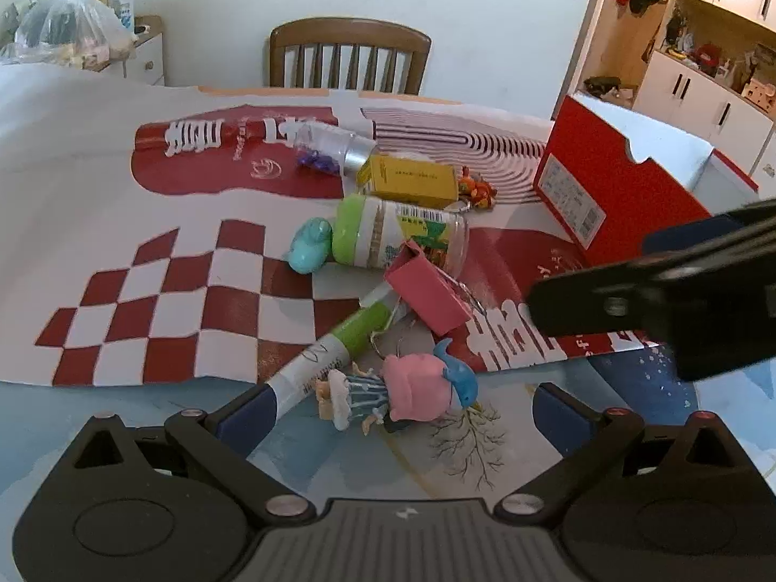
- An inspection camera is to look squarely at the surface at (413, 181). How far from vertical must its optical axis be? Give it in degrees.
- Approx. 35°.
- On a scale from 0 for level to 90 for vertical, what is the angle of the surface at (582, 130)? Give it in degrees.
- Approx. 89°.
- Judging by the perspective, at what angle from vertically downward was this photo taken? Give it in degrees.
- Approx. 45°.
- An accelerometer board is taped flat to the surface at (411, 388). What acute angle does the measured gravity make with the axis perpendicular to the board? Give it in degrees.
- Approx. 17°.
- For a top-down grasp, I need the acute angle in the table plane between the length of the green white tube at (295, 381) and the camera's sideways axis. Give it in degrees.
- Approx. 49°.
